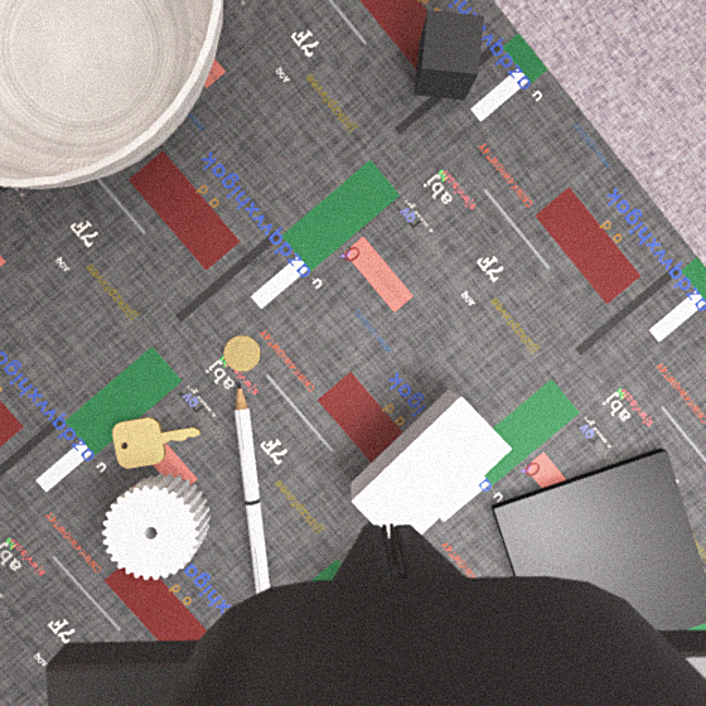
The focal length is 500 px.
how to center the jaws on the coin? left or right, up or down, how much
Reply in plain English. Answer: The end effector points straight at the coin after shifting 6.9 centimetres to the left and 4.0 centimetres up.
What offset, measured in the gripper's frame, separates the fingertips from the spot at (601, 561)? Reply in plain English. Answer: Using the gripper's own axes, the move from the fingertips to the spot at (601, 561) is 13.2 centimetres to the right, 7.7 centimetres down and 14.1 centimetres forward.
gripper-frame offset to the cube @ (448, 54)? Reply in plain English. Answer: Seen from the gripper's frame, the fingertips reach the cube @ (448, 54) by moving 3.9 centimetres to the right, 18.7 centimetres up and 12.1 centimetres forward.
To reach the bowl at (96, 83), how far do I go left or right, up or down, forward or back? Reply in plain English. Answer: To land the fingertips on the bowl, translate the gripper 14.4 centimetres to the left, 18.3 centimetres up and 14.4 centimetres forward.
